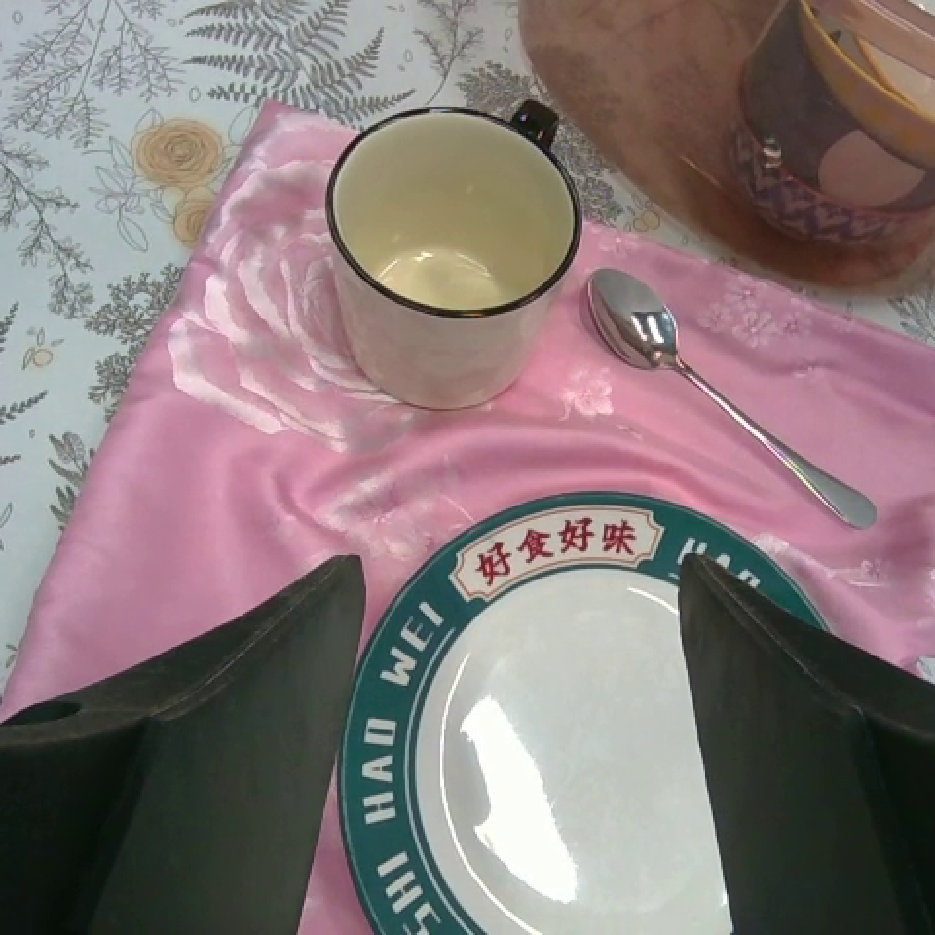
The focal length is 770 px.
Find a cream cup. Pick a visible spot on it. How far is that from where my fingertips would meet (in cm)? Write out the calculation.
Where the fingertips would meet: at (519, 574), depth ≈ 14.9 cm
Cream cup: at (454, 215), depth ≈ 32.1 cm
Ahead = object depth - fingertip depth = 32.1 - 14.9 = 17.2 cm
Right of the fingertips ≈ -2.9 cm
Down from the fingertips ≈ -12.9 cm
Straight-line distance = sqrt(ahead^2 + right^2 + down^2) = sqrt(17.2^2 + (-2.9)^2 + (-12.9)^2) = 21.7 cm
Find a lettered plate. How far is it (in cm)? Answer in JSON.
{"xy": [523, 793], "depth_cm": 27.9}
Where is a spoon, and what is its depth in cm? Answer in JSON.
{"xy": [635, 322], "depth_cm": 34.5}
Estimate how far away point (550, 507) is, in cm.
30.1
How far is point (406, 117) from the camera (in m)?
0.274
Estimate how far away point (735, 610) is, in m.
0.111
